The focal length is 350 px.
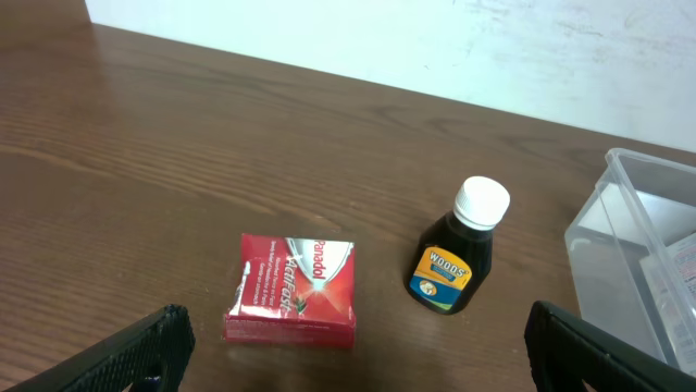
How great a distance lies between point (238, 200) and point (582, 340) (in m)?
0.310

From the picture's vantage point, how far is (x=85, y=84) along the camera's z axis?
45.8 cm

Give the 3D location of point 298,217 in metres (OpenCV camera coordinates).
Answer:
(-0.049, 0.019, 0.335)

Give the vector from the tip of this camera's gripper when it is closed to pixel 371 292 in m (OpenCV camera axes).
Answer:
(0.018, 0.043, 0.189)

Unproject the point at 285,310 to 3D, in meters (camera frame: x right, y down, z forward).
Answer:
(-0.042, 0.073, 0.226)

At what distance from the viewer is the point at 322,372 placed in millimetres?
232

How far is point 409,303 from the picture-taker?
0.925 feet

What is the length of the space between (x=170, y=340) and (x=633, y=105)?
2.293ft

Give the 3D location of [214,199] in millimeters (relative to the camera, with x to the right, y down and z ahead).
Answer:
(-129, 2, 335)

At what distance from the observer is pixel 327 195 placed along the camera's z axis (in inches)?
14.35

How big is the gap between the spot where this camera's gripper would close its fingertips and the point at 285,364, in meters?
0.163

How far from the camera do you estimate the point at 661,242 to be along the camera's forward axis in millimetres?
233

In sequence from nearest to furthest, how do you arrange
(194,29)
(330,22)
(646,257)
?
(646,257) → (330,22) → (194,29)

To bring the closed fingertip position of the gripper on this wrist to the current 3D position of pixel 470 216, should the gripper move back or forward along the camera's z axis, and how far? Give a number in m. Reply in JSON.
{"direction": "forward", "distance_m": 0.121}

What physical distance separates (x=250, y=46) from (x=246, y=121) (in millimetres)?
214

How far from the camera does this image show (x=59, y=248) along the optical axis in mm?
271

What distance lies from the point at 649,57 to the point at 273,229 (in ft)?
1.912

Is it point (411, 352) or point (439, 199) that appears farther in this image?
point (439, 199)

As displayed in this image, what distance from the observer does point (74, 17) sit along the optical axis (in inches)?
23.42

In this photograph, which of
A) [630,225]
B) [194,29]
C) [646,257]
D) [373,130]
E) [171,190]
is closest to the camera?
[646,257]

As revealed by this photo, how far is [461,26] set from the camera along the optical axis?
51.8 cm

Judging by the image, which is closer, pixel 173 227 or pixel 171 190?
pixel 173 227

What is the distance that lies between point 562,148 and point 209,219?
493mm

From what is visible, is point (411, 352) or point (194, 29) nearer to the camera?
point (411, 352)

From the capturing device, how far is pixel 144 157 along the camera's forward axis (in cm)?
36.6

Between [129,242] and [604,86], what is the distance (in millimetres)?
658

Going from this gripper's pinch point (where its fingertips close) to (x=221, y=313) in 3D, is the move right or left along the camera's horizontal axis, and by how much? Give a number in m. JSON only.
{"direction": "left", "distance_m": 0.092}
